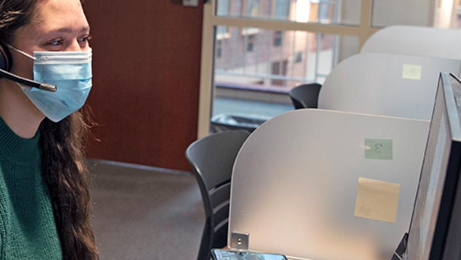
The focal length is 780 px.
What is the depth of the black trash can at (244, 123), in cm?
429.7
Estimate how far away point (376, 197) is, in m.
1.65
